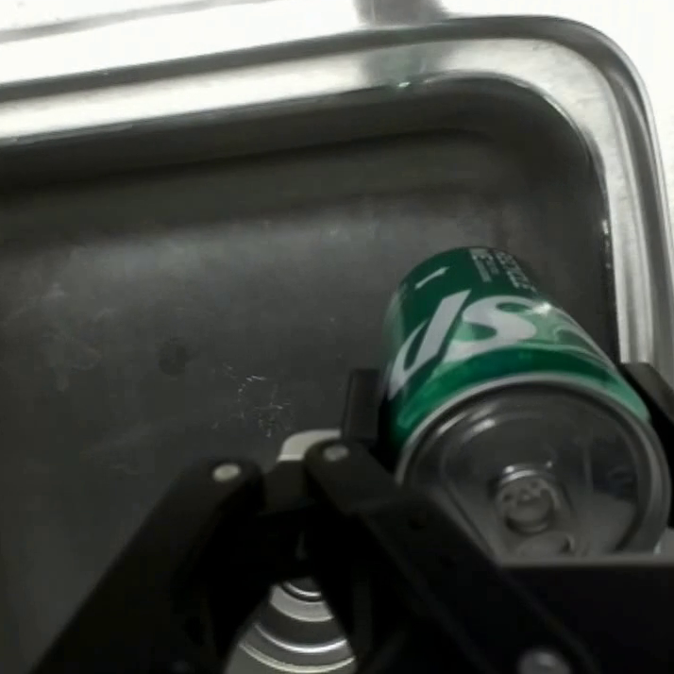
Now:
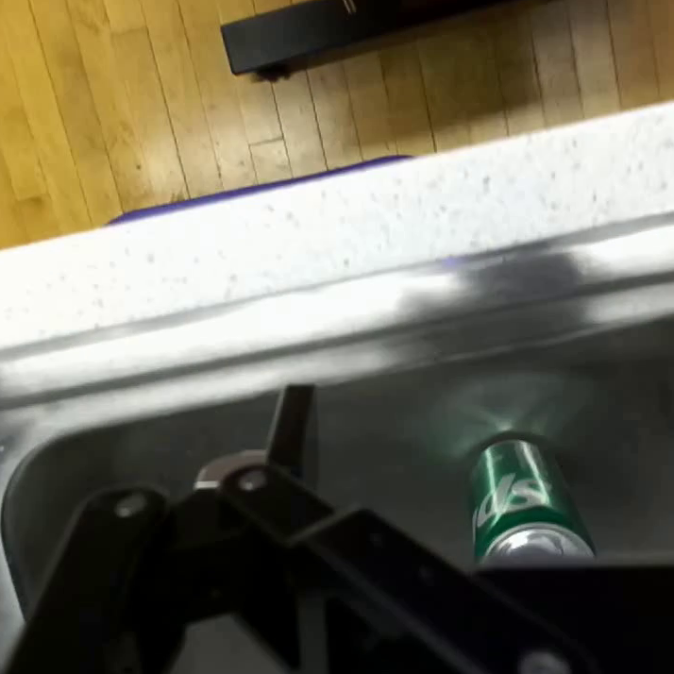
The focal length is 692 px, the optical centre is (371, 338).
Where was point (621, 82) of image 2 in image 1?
hidden
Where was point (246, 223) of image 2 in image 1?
out of view
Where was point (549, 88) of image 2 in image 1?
hidden
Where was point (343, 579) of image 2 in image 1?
on the gripper
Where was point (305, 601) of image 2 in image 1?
on the gripper
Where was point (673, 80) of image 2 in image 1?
hidden
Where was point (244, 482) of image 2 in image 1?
on the gripper
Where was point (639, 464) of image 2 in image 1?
hidden
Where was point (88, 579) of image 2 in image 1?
on the gripper
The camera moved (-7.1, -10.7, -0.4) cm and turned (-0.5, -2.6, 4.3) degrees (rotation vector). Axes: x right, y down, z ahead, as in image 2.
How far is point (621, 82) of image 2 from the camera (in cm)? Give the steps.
Same point in image 1: hidden, so can't triangulate
Depth by eye ≈ 104.8 cm
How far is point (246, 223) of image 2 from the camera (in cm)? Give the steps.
Same point in image 1: out of view, so can't triangulate
Depth by eye ≈ 27.6 cm
